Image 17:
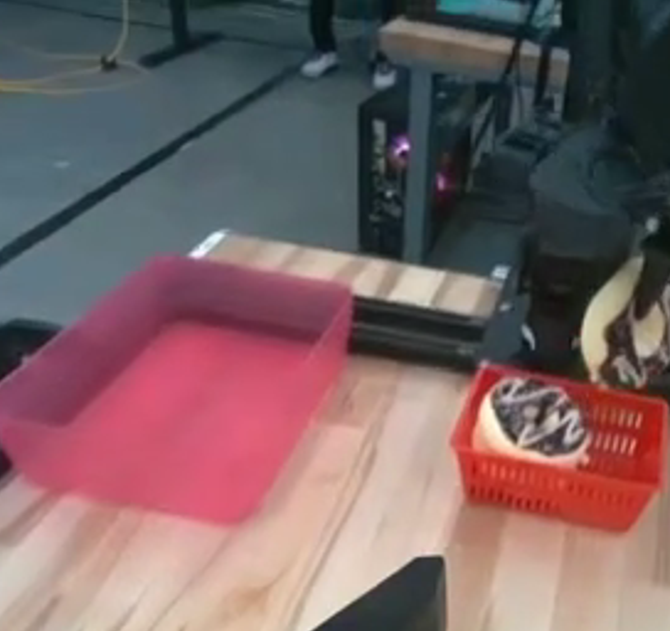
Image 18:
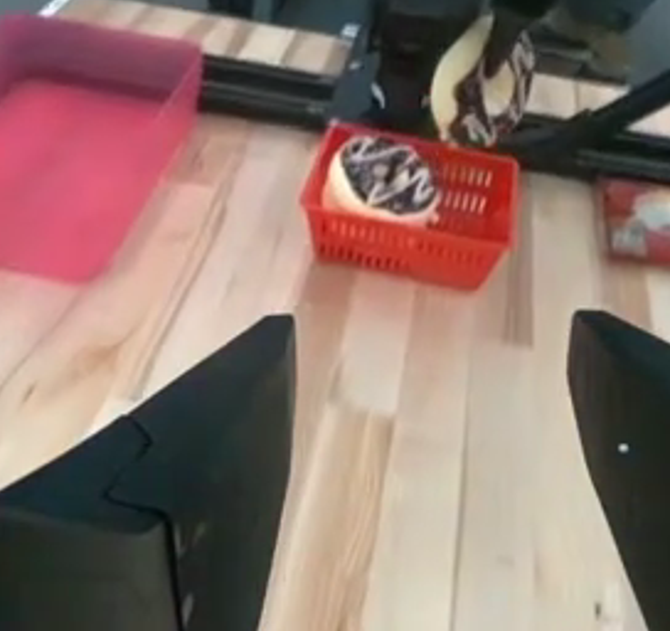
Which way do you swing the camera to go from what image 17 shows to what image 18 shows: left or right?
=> right
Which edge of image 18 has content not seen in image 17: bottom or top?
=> bottom
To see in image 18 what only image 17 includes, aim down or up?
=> up
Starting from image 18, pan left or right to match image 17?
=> left
